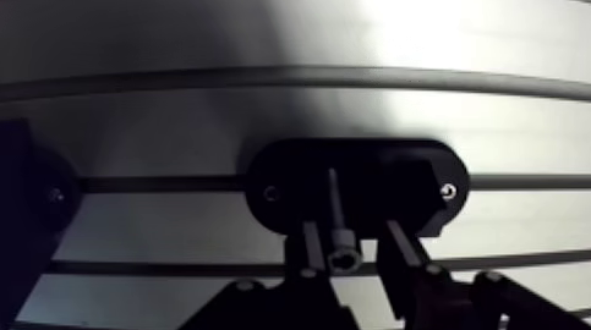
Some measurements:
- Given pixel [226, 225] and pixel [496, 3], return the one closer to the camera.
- Pixel [496, 3]
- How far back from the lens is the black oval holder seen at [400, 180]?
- Around 197mm
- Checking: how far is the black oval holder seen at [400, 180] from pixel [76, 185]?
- Around 149mm
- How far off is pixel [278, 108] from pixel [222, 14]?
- Around 47mm
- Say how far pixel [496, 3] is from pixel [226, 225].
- Around 163mm
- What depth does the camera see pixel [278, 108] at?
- Around 201mm
